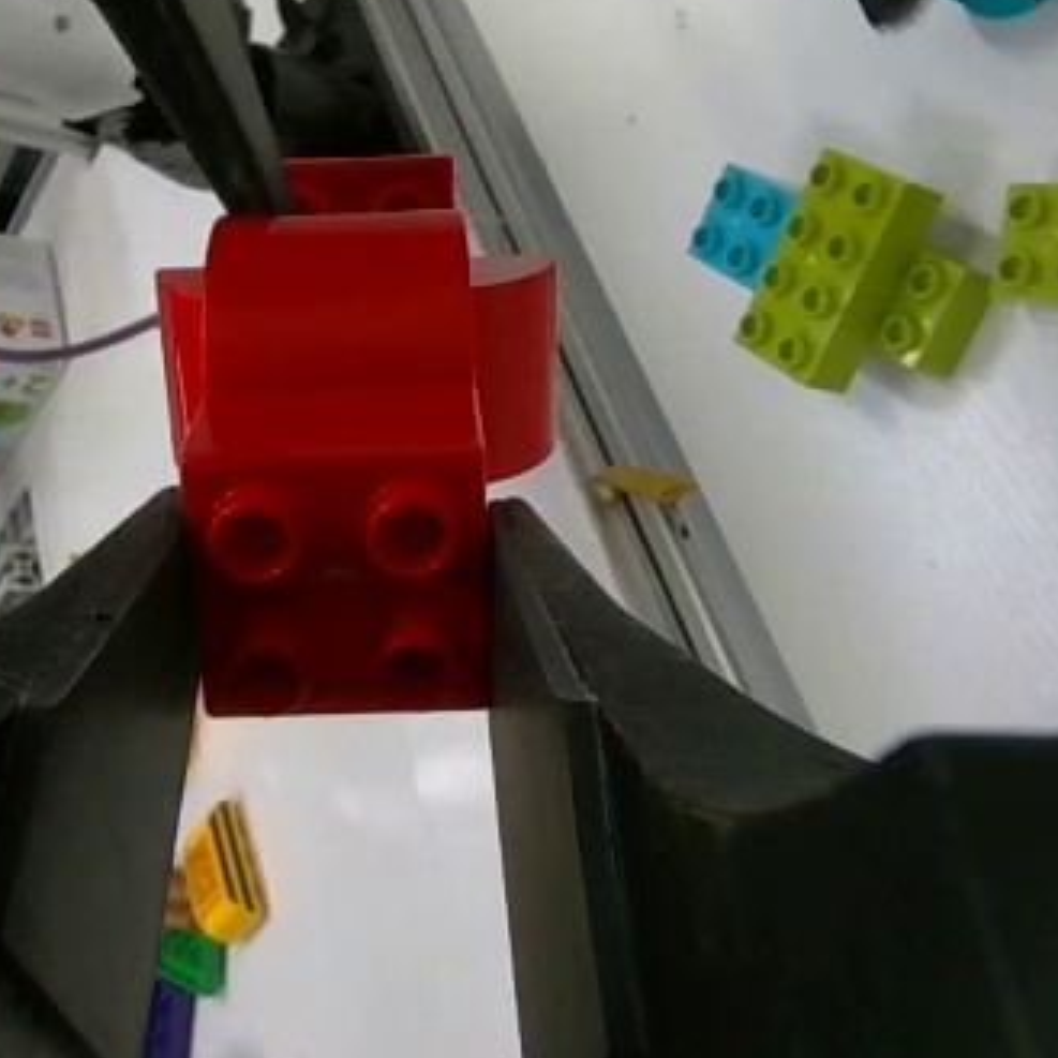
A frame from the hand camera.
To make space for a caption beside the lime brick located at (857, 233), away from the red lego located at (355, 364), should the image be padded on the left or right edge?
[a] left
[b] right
b
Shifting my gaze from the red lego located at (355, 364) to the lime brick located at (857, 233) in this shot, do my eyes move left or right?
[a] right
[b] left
a
